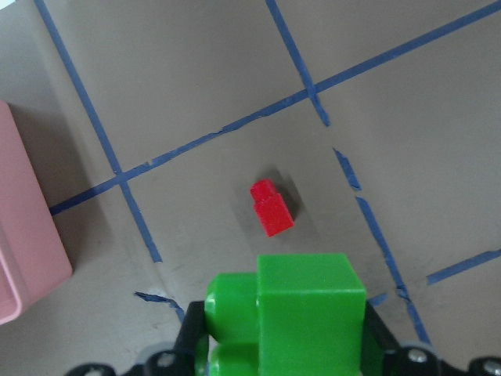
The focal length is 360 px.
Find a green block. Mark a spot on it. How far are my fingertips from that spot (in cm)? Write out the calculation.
Where the fingertips would meet: pixel (278, 319), depth ≈ 16.0 cm
Green block: pixel (290, 317), depth ≈ 12.5 cm
Ahead = object depth − fingertip depth = 12.5 − 16.0 = -3.5 cm
Right of the fingertips ≈ 0.1 cm
Down from the fingertips ≈ -1.3 cm
Total distance = √(ahead² + right² + down²) = √((-3.5)² + 0.1² + (-1.3)²) = 3.7 cm
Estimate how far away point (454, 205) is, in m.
0.39
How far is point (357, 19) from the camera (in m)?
0.39
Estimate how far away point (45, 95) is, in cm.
42.0
